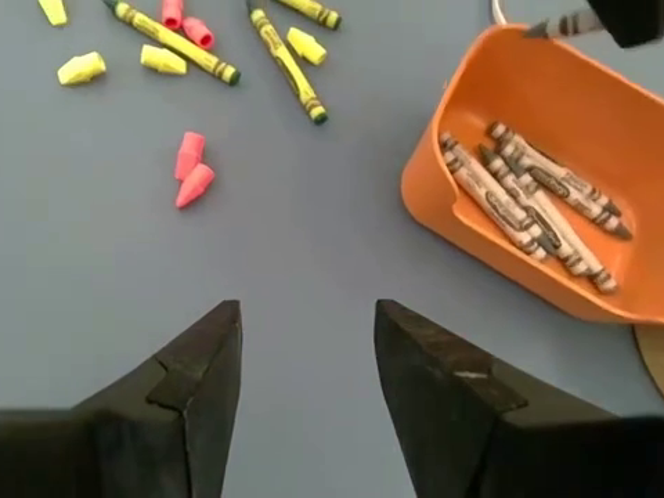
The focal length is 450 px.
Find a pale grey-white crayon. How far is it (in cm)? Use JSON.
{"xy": [501, 132], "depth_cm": 25.0}
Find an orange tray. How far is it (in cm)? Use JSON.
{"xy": [619, 136], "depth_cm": 23.5}
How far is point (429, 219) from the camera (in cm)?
22.4
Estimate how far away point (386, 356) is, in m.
0.102
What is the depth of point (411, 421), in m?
0.090
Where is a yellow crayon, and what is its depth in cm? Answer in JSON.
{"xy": [222, 69], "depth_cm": 25.2}
